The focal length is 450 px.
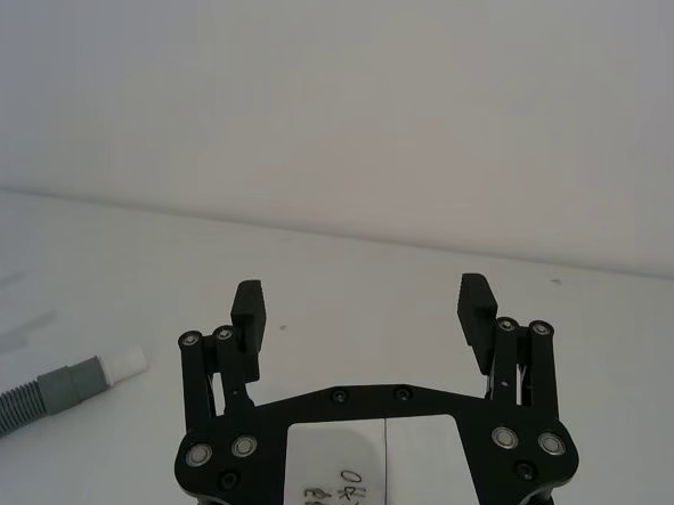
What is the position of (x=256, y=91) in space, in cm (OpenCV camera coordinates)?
(-7.9, -15.6, 43.3)

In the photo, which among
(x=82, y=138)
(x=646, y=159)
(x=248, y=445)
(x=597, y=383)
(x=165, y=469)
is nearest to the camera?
(x=248, y=445)

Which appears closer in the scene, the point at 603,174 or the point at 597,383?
the point at 597,383

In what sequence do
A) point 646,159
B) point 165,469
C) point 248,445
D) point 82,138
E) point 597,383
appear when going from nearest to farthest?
point 248,445 → point 165,469 → point 597,383 → point 646,159 → point 82,138

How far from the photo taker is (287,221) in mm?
508

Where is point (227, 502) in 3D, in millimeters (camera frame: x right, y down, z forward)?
(-24, 55, 98)

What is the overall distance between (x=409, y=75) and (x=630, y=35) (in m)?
0.176

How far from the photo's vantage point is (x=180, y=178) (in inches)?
19.93

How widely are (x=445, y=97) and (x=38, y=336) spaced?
0.391 m

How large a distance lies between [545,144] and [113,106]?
43.8cm

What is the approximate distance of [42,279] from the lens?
1.331 feet

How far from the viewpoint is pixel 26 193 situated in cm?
54.0

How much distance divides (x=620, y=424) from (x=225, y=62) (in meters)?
0.441

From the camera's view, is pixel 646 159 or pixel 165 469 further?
pixel 646 159

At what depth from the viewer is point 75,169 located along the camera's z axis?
0.528 m

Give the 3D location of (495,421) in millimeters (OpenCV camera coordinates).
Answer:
(40, 43, 113)

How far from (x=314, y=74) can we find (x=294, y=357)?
0.255 m

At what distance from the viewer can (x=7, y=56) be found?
0.463 m

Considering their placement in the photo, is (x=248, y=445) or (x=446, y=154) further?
(x=446, y=154)

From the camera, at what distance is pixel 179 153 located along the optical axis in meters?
0.489

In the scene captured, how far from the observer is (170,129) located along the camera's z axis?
1.561 ft

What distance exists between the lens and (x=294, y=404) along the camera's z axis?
0.120 m

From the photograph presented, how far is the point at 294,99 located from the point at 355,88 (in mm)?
60
